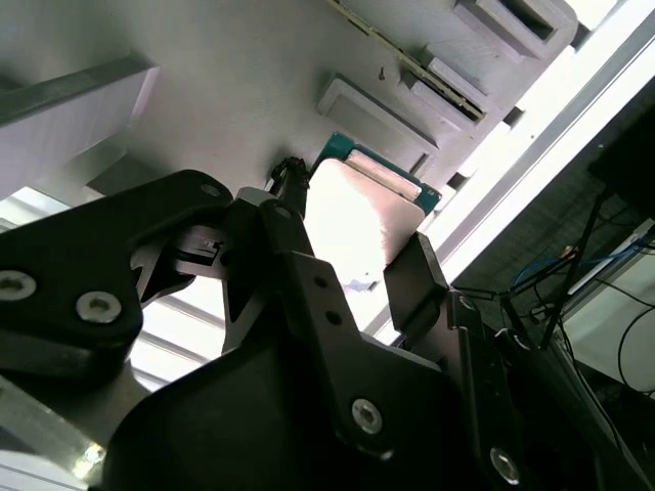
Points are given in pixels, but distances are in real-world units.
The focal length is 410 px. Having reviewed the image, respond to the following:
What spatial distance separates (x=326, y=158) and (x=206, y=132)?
8.6cm

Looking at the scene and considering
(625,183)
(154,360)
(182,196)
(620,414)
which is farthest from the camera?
(620,414)

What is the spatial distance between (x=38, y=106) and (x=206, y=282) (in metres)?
0.15

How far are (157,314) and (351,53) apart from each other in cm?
20.0

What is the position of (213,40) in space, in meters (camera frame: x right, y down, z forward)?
(-0.048, -0.087, 0.173)

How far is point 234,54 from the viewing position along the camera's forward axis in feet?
0.57

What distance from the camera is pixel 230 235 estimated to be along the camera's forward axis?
10.5cm

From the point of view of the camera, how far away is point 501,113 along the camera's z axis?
18.4cm

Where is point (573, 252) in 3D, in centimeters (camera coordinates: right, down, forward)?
(65.1, 2.6, 105.8)

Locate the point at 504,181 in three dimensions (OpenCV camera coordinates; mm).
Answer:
(92, -32, 209)

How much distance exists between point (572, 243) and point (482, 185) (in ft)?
3.84

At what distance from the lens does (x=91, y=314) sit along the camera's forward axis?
0.06 m

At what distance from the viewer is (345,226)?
0.15 m

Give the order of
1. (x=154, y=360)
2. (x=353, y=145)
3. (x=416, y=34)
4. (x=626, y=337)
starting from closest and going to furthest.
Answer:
(x=353, y=145) → (x=416, y=34) → (x=154, y=360) → (x=626, y=337)

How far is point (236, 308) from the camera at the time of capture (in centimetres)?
10.6

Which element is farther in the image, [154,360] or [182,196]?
[154,360]

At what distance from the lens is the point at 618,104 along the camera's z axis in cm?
18.7

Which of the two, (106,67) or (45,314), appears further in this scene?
(106,67)

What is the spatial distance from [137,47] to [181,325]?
170mm

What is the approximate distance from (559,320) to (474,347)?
1.28 m

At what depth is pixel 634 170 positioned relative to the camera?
40.26 inches

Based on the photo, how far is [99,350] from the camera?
2.41 inches

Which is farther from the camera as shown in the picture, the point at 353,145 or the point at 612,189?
the point at 612,189
